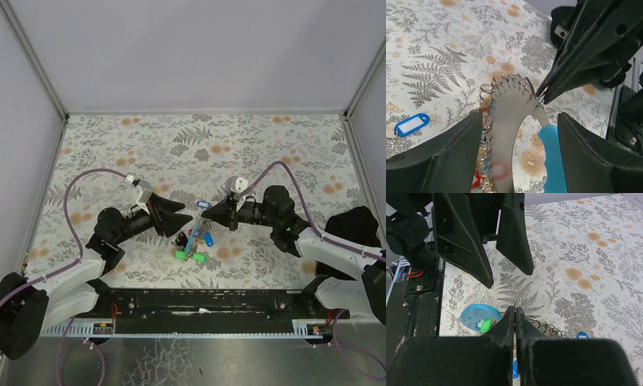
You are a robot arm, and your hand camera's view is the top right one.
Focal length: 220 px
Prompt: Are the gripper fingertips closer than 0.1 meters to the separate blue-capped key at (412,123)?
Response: No

